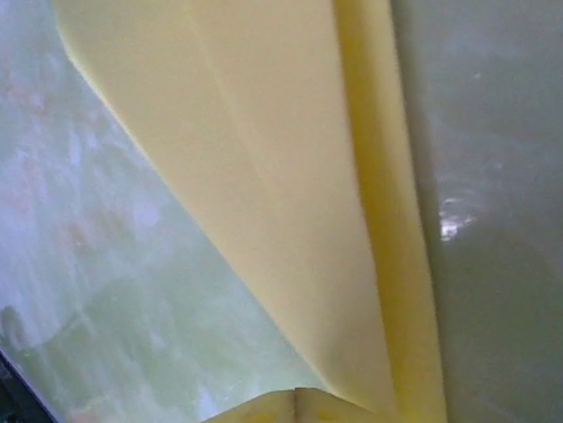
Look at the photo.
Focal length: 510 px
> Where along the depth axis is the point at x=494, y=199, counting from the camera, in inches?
About 2.4 inches from the camera.
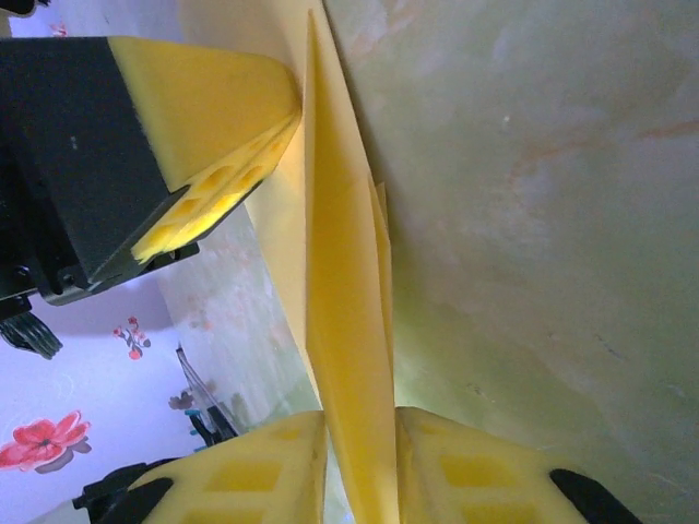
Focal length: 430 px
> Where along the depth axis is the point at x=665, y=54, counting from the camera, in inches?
About 1.8 inches from the camera.
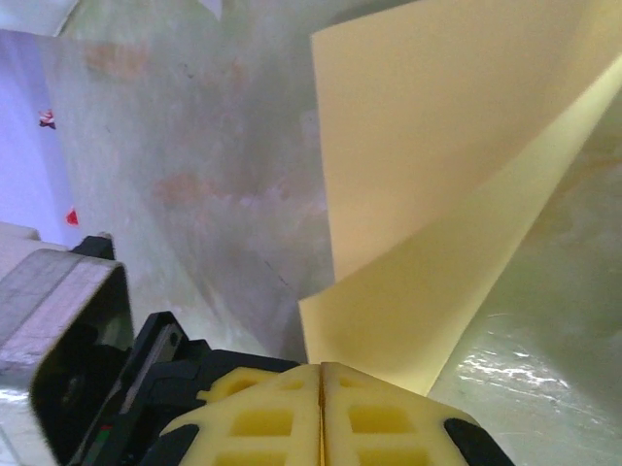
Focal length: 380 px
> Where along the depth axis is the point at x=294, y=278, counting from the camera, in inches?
About 6.5 inches from the camera.
